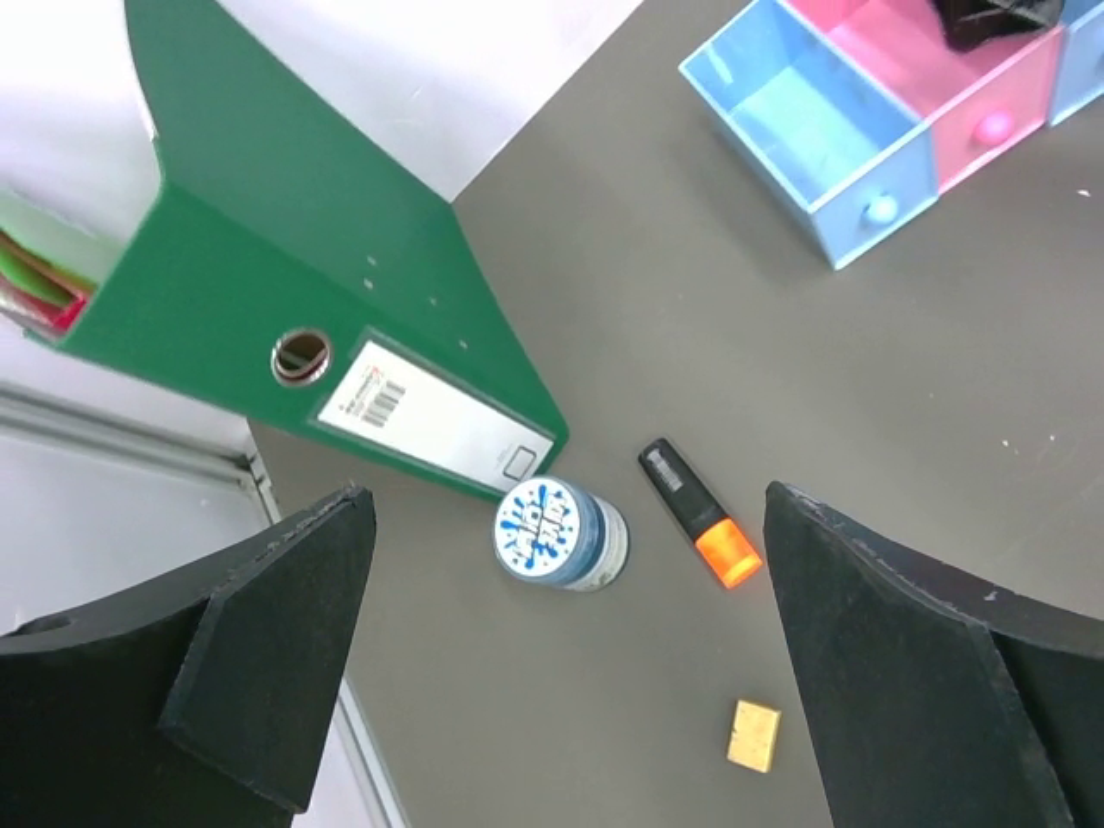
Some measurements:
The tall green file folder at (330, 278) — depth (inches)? 12.1 in
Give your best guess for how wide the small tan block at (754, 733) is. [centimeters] 2.3 cm
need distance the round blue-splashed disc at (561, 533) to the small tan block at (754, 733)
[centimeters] 15.3 cm
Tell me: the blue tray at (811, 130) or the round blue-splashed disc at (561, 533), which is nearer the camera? the round blue-splashed disc
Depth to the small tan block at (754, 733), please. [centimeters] 36.8 cm
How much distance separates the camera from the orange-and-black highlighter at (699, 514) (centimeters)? 41.7 cm
